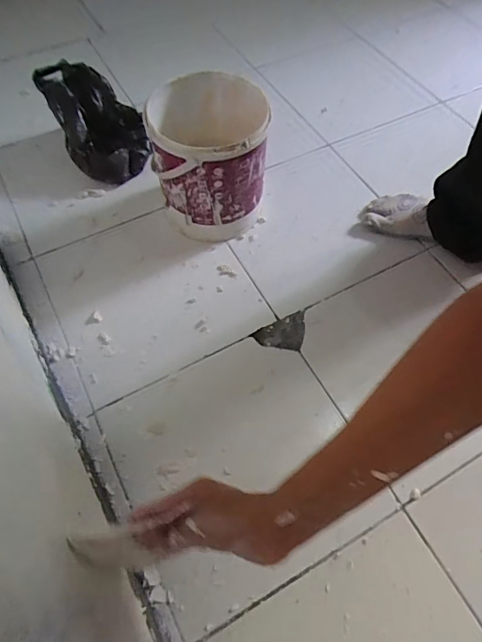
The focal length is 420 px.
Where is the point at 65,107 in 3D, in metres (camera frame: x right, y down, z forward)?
(-0.310, -0.377, 0.736)

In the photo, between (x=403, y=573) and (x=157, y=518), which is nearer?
(x=157, y=518)

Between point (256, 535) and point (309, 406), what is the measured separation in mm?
278

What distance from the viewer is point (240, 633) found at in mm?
460

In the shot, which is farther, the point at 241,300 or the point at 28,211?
the point at 28,211

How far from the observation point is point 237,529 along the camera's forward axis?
1.047 feet

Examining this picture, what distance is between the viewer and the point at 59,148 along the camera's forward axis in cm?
82.3

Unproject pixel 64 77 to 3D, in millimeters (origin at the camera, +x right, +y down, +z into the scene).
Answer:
(-323, -446, 762)

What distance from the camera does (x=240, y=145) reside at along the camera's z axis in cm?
56.2

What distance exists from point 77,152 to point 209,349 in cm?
45.0

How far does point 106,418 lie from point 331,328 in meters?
0.356

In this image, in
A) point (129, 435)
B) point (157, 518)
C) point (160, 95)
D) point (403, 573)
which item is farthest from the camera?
point (160, 95)

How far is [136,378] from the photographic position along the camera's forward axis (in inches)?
23.81

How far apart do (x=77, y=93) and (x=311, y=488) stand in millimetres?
781

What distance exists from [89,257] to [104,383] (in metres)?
0.232

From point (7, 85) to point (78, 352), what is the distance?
689 millimetres

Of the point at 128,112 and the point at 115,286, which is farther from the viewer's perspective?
the point at 128,112

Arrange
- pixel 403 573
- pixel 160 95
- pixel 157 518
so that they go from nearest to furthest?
pixel 157 518, pixel 403 573, pixel 160 95

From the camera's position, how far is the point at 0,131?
92.6 centimetres

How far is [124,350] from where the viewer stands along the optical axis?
2.047 feet

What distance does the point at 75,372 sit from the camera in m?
0.608

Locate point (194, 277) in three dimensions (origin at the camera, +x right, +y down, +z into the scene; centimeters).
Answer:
(-7.7, -7.2, 68.8)

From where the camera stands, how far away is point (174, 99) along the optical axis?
68.3cm
